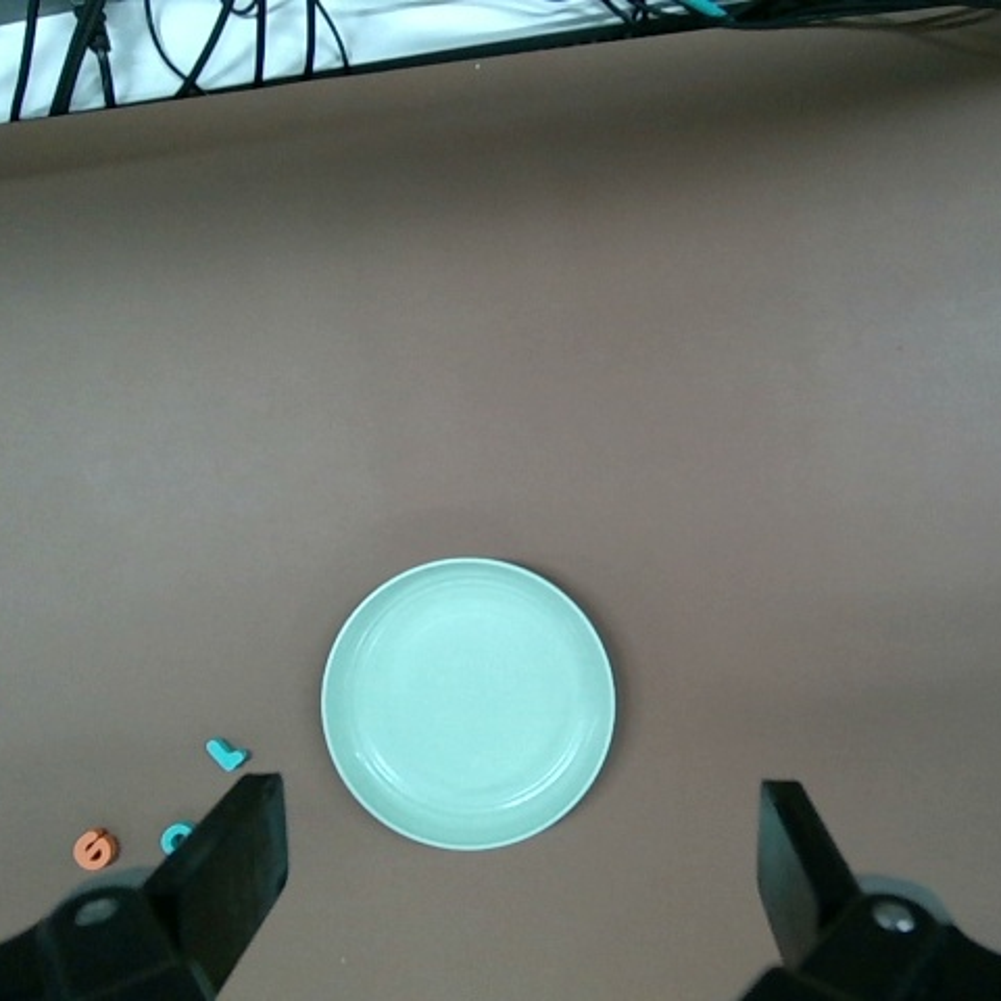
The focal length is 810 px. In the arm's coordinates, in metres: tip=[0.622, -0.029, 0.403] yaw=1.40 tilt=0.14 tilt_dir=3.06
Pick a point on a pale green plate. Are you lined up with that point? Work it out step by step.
Pale green plate: pixel (468, 687)
Spot straight below the gripper: (569, 607)
Error right in the picture ~ -0.072 m
Error up in the picture ~ -0.057 m
Picture right, in the arm's axes = (cos(yaw), sin(yaw)) = (cos(1.40), sin(1.40)) = (0.170, 0.985)
Picture up, in the arm's axes = (-sin(yaw), cos(yaw)) = (-0.985, 0.170)
Move = error right * picture right + error up * picture up = -0.072 * (0.170, 0.985) + (-0.057) * (-0.985, 0.170) = (0.044, -0.081) m
New position = tip + move = (0.622, -0.029) + (0.044, -0.081) = (0.666, -0.110) m
Length of the move = sqrt(0.044**2 + (-0.081)**2) = 0.092 m
Lined up (within 0.02 m)? 0.092 >= 0.02, so no
